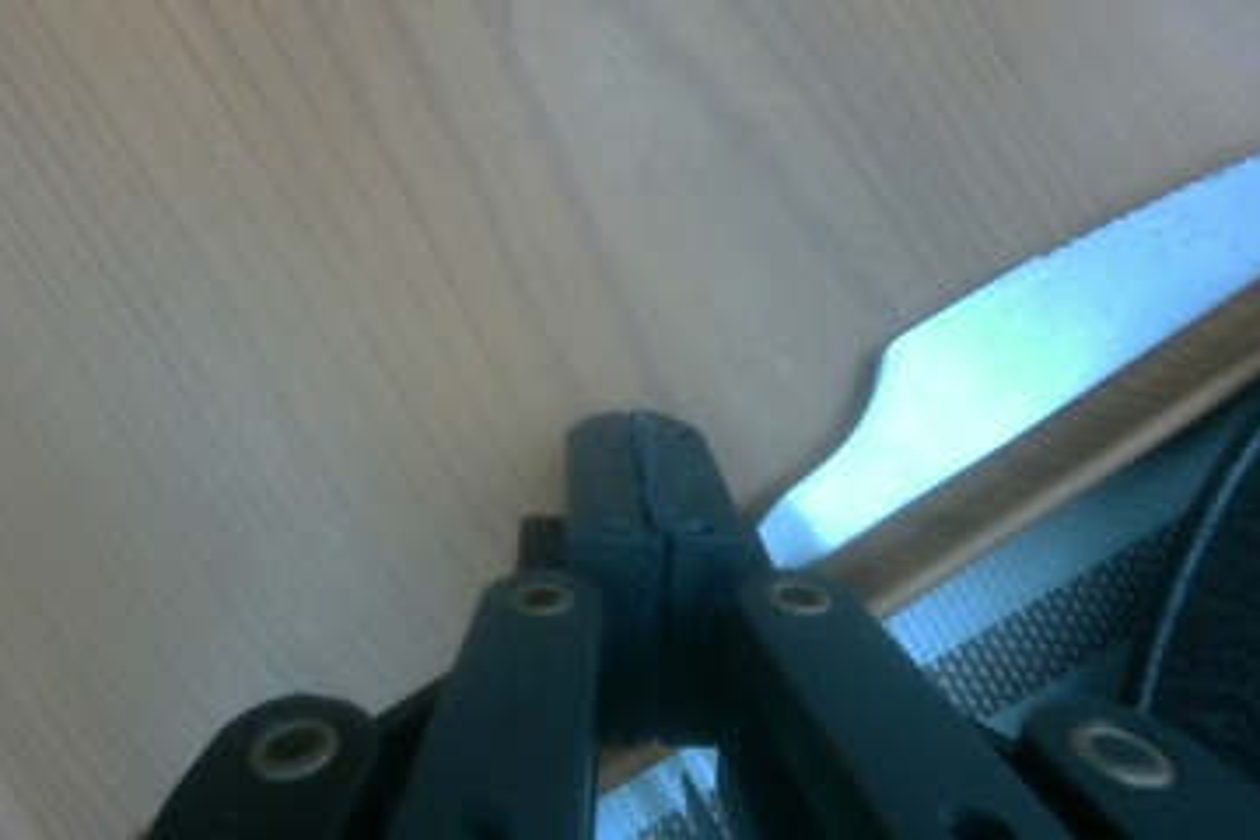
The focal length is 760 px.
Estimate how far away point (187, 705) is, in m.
0.113
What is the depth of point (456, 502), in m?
0.114
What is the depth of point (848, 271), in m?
0.116
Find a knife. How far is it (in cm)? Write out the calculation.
Location: (1058, 323)
Edges: (994, 282), (1068, 401)
Span in the image = √((1068 - 994)² + (401 - 282)²) = 140 px
Real span ≈ 2.0 cm
Depth = focal length × real span / span in the image = 760 × 2.0 / 140 = 10.9 cm
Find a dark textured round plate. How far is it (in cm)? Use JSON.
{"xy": [1216, 673], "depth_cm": 8.5}
